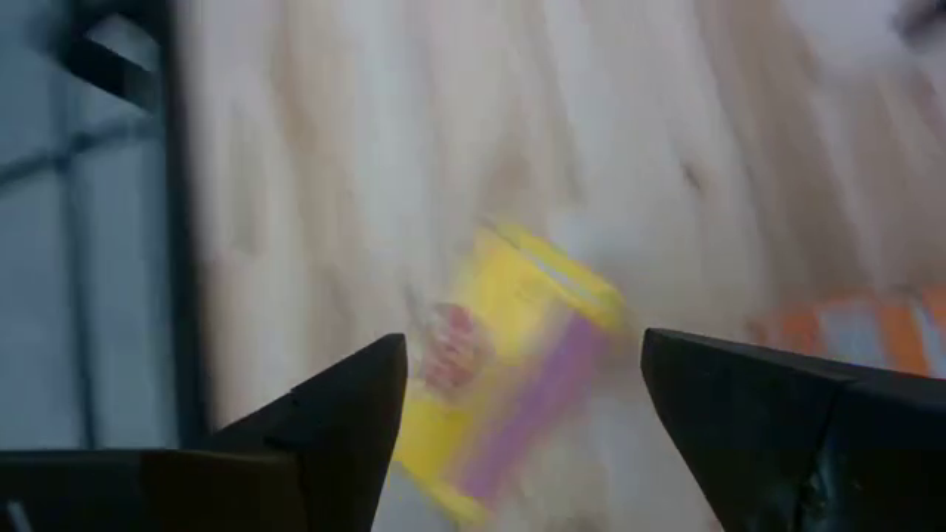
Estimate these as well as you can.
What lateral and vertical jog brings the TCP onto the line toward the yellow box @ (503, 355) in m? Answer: 0.004 m to the left and 0.004 m down
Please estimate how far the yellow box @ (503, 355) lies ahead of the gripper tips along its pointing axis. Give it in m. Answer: about 0.006 m
